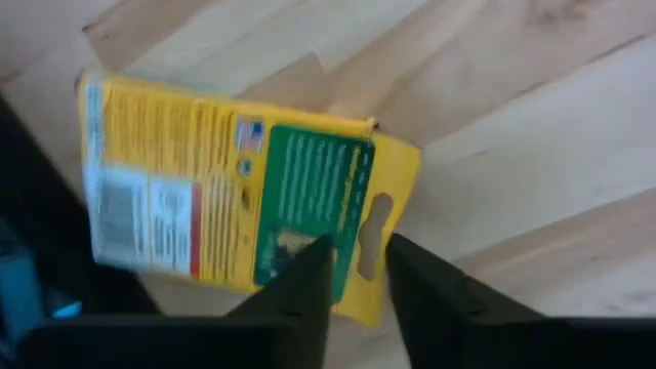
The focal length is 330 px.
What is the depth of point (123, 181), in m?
0.13
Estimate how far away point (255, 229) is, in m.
0.12
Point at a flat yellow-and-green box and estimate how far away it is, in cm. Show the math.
Location: (236, 185)
Edge pixels: (82, 151), (394, 228)
Size in the image = sqrt((394 - 82)^2 + (228 - 151)^2) = 321 px
Actual size: about 12.3 cm
Distance from the camera = focal length * actual size / size in the image = 330 * 12.3 / 321 = 12.6 cm
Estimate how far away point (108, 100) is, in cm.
12.0
